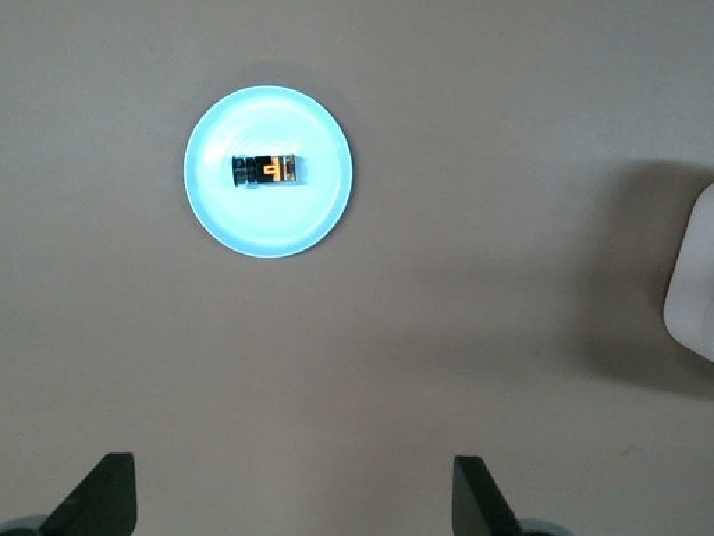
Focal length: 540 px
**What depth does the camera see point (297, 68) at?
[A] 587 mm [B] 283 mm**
A

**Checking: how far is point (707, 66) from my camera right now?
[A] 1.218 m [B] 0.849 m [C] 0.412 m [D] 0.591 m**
D

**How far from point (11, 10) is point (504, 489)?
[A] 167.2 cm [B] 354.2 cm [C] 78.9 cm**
C

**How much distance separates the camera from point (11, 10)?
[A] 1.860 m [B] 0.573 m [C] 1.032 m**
B

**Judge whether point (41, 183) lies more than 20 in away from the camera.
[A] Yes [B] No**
A

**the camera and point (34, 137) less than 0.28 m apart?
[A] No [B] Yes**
A

